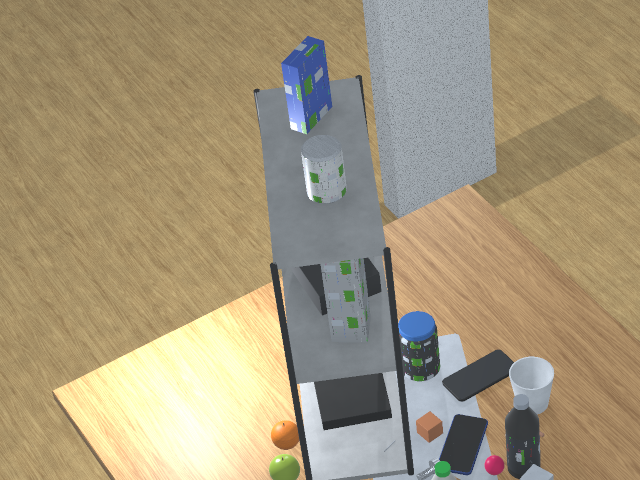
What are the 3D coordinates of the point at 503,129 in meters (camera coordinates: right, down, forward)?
(0.546, -0.329, 5.528)

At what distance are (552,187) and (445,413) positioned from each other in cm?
162.5

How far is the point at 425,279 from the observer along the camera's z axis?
13.529 feet

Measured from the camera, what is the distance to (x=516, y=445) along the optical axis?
3.617 metres

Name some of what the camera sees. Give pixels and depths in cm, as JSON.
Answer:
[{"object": "phone", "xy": [463, 443], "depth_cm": 375.6}]

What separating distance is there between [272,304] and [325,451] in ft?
1.518

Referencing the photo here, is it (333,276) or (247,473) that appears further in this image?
(247,473)

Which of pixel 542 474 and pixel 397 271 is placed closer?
pixel 542 474

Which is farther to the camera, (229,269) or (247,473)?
(229,269)

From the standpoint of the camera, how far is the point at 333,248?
3.320m

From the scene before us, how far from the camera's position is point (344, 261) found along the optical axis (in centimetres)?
342.1

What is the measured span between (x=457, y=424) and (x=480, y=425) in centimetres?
4.7

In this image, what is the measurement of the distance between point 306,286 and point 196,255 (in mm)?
1639

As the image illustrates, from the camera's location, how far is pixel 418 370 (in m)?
3.872

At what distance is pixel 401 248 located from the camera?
420.4 cm

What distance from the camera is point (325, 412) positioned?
12.509ft

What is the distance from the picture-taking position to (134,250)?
5307 mm

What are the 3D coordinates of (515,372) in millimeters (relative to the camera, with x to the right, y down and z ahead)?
(400, 271, 3798)
